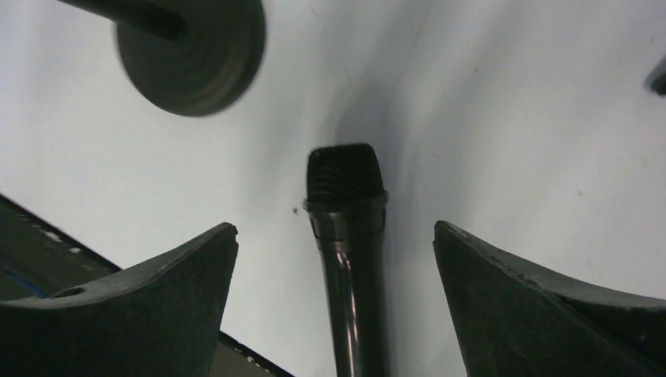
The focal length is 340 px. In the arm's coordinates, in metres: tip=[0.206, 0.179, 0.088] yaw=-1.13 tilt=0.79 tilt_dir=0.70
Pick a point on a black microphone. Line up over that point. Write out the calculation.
Black microphone: at (345, 202)
Spot straight below the gripper: (349, 214)
Error right in the picture ≈ -0.002 m
Error up in the picture ≈ 0.007 m
Picture right, in the arm's axes = (cos(yaw), sin(yaw)) = (cos(-1.13), sin(-1.13)) = (0.427, -0.904)
Picture up, in the arm's axes = (-sin(yaw), cos(yaw)) = (0.904, 0.427)
Move = error right * picture right + error up * picture up = -0.002 * (0.427, -0.904) + 0.007 * (0.904, 0.427) = (0.005, 0.005) m
Target = tip + move = (0.206, 0.179) + (0.005, 0.005) = (0.211, 0.184) m
Distance to move = sqrt(0.005^2 + 0.005^2) = 0.007 m
Already lined up (within 0.02 m)? 0.007 < 0.02, so yes
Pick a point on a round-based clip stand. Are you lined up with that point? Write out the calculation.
Round-based clip stand: at (190, 41)
Spot straight below the gripper: (349, 214)
Error right in the picture ≈ -0.112 m
Error up in the picture ≈ 0.103 m
Picture right, in the arm's axes = (cos(yaw), sin(yaw)) = (cos(-1.13), sin(-1.13)) = (0.427, -0.904)
Picture up, in the arm's axes = (-sin(yaw), cos(yaw)) = (0.904, 0.427)
Move = error right * picture right + error up * picture up = -0.112 * (0.427, -0.904) + 0.103 * (0.904, 0.427) = (0.045, 0.145) m
Target = tip + move = (0.206, 0.179) + (0.045, 0.145) = (0.251, 0.324) m
Distance to move = sqrt(0.045^2 + 0.145^2) = 0.152 m
Lined up (within 0.02 m)? 0.152 >= 0.02, so no
